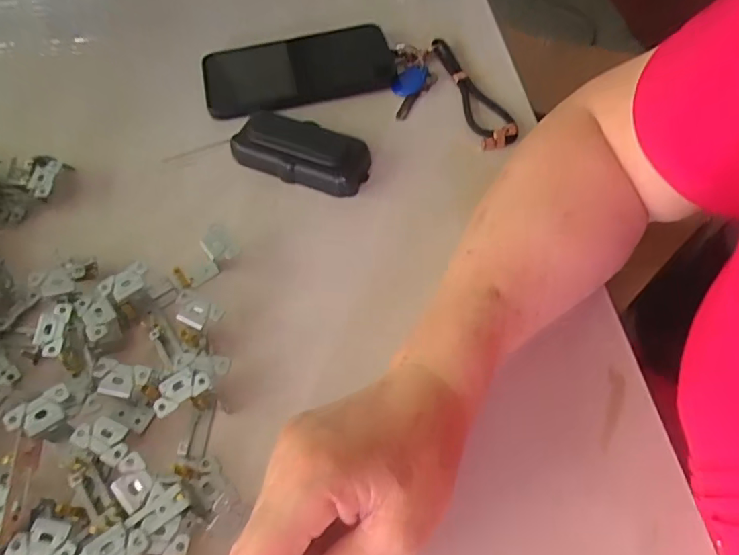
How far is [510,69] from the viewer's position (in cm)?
44.1

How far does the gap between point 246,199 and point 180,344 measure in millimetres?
127

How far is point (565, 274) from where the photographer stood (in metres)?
0.312

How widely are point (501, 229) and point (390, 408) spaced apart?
5.14 inches

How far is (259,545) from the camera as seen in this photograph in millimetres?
209

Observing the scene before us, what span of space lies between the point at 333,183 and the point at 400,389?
0.182 metres

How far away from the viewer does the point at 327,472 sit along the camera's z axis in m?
0.216

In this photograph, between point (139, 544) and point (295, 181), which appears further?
point (295, 181)

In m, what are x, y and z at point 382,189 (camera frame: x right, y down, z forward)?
(0.010, -0.068, 0.395)

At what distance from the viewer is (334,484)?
0.215 meters

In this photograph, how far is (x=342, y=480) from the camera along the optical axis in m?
0.216

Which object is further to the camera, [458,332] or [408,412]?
[458,332]

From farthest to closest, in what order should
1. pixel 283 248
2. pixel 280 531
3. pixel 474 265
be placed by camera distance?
1. pixel 283 248
2. pixel 474 265
3. pixel 280 531

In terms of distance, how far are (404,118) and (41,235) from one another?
291 mm

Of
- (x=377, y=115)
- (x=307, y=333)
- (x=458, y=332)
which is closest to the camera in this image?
(x=458, y=332)

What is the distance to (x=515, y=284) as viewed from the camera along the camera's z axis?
29.1 centimetres

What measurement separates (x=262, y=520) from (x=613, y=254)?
10.27 inches

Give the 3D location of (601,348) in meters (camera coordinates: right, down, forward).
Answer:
(0.149, 0.045, 0.328)

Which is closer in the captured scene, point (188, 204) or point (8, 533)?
point (8, 533)

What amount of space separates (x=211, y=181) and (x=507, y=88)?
26.0 centimetres

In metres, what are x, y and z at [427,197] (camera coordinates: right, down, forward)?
(0.044, -0.060, 0.387)

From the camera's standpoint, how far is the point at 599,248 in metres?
0.322

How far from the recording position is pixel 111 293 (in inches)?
12.84
